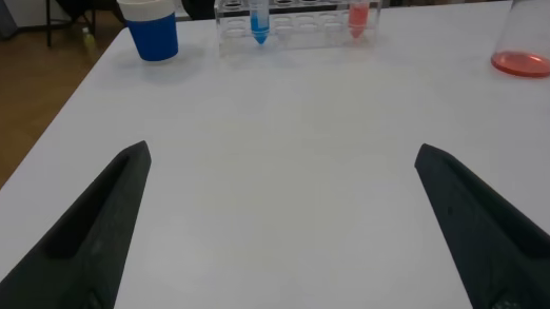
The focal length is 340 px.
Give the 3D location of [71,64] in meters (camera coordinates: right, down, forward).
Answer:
(-1.352, -0.595, 2.195)

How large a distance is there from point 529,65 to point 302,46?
291 mm

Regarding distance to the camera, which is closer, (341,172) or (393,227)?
(393,227)

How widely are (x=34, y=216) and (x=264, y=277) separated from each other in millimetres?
214

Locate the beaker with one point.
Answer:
(537,26)

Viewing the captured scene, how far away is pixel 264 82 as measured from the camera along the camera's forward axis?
45.4 cm

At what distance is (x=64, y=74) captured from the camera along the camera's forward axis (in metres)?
2.089

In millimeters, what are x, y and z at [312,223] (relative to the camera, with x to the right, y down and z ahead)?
(30, 56, 278)

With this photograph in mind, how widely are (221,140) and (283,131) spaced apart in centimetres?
6.8

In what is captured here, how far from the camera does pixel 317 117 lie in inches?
15.39

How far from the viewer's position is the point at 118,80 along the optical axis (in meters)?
0.469

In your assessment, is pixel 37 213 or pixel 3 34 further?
pixel 3 34

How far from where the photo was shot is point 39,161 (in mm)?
341

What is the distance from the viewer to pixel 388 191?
303 mm

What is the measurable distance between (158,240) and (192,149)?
0.114 metres

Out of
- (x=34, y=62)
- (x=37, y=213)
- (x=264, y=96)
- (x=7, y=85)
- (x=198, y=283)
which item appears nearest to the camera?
(x=198, y=283)

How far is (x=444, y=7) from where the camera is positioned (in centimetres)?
65.0

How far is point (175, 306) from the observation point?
225mm
